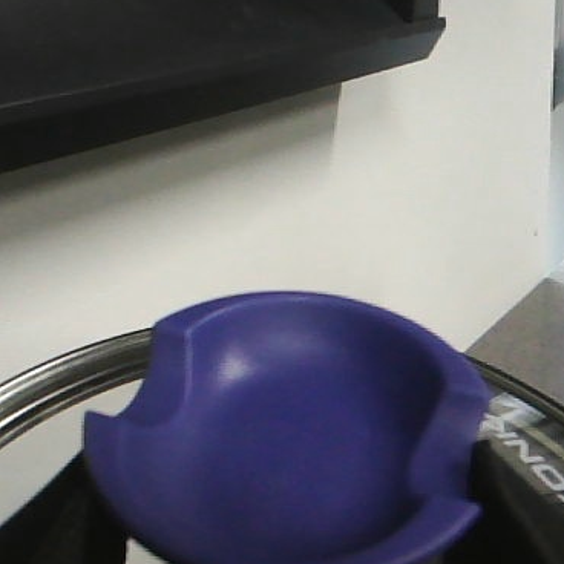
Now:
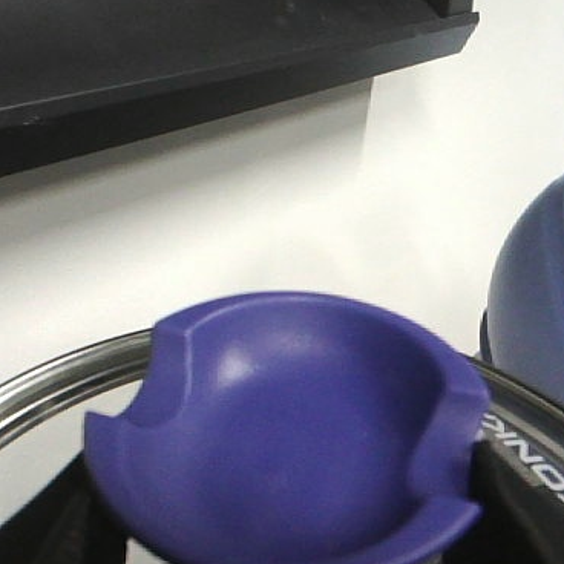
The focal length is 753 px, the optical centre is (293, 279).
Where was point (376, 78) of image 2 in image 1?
[344, 84]
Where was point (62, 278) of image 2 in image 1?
[11, 294]
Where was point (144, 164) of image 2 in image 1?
[99, 175]
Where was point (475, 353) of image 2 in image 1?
hidden
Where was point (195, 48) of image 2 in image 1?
[144, 55]
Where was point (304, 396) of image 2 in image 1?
moved
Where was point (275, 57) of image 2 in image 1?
[229, 64]
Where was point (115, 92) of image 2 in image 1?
[55, 102]
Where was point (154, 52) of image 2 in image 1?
[99, 60]
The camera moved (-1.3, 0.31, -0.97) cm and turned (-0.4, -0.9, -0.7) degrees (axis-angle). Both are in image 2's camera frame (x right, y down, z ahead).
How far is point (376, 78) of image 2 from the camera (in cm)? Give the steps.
Same point in image 1: (344, 84)
Lens distortion: small
With the camera's turn undone = (344, 84) rotated by (0.4, 0.9, 0.7) degrees = (358, 79)
Shift in x = 358 - 376 = -18 px
Pixels from centre = 358 - 293 = 65 px
Depth = (focal length * move right - pixels from centre * move ahead) / shift = (753 * (-1.3) - 65 * (-0.97)) / (-18) = (-978.9 - (-63.05)) / (-18) = -915.85 / (-18) = 50.9 cm
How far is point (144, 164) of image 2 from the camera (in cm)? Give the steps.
Same point in image 1: (99, 175)
Lens distortion: small
With the camera's turn undone = (99, 175) rotated by (0.4, 0.9, 0.7) degrees = (113, 168)
Shift in x = 113 - 144 = -31 px
Pixels from centre = 113 - 293 = -180 px
Depth = (focal length * move right - pixels from centre * move ahead) / shift = (753 * (-1.3) - (-180) * (-0.97)) / (-31) = (-978.9 - 174.6) / (-31) = -1153.5 / (-31) = 37.2 cm
